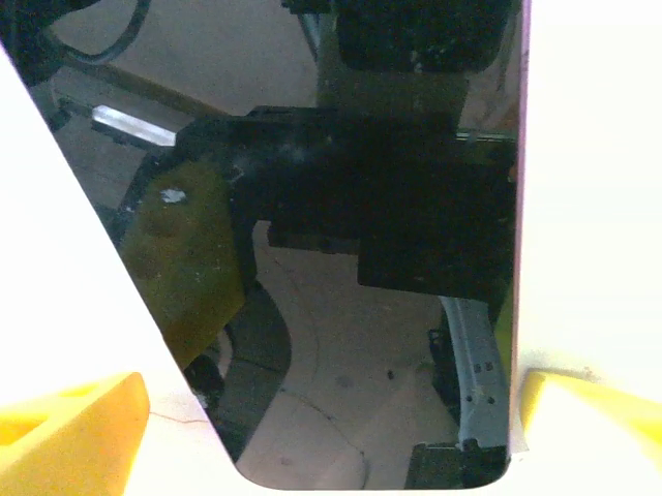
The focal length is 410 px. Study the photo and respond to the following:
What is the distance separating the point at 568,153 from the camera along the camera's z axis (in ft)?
0.22

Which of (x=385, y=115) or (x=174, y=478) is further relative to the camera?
(x=174, y=478)

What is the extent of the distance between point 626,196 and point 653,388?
0.159 ft

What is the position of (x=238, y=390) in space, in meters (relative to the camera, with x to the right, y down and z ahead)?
(-0.023, 0.036, 0.102)

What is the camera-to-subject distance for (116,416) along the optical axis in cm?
8.3

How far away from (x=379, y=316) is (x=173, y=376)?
0.185 ft

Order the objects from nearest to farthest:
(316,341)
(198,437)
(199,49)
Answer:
(199,49) < (316,341) < (198,437)

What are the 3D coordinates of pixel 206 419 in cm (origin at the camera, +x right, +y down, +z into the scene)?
(-3.3, 4.7, 11.0)

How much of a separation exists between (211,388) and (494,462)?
7.6 cm

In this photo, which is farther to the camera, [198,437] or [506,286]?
[198,437]

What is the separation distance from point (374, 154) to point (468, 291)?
0.110 feet

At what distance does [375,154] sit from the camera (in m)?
0.07

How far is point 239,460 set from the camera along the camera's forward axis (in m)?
0.12

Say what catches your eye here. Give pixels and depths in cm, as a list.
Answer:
- phone (362, 207): 7.4 cm

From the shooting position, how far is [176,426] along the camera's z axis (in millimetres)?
113

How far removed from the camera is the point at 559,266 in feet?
0.25

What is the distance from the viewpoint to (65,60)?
6.7 centimetres

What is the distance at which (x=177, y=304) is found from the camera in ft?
0.30
